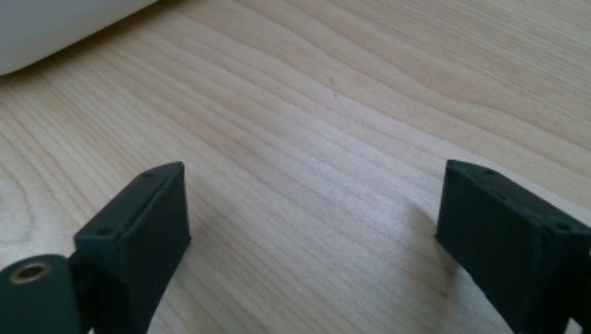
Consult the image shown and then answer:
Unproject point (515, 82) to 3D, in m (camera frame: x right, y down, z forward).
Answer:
(0.083, -0.032, 0.136)

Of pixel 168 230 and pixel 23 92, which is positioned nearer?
pixel 168 230

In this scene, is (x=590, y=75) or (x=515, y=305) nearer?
(x=515, y=305)

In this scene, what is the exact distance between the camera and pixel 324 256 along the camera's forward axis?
0.103 metres

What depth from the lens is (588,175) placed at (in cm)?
11.8

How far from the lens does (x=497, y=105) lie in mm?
130

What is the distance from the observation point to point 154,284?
0.070 m

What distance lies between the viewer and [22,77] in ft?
0.425

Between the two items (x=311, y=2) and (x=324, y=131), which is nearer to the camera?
(x=324, y=131)

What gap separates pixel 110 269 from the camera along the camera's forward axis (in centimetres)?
6.0

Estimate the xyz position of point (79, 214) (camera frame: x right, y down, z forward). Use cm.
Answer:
(-6.6, 1.4, 10.6)

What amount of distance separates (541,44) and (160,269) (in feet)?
0.535

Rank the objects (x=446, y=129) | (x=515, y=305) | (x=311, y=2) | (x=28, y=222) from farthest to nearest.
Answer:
(x=311, y=2), (x=446, y=129), (x=28, y=222), (x=515, y=305)

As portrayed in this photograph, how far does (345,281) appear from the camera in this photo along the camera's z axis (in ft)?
0.327

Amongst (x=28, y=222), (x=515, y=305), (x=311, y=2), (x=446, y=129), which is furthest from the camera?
(x=311, y=2)

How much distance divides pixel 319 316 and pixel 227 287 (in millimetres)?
26

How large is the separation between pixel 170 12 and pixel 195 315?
0.400 feet

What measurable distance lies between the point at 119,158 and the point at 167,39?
5.6cm

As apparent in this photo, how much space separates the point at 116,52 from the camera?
0.136m

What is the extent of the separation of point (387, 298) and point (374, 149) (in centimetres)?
4.7

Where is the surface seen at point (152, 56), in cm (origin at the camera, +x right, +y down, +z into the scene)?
(-5.6, -4.4, 13.6)

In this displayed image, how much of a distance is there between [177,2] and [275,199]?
0.102m

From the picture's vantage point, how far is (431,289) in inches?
3.92
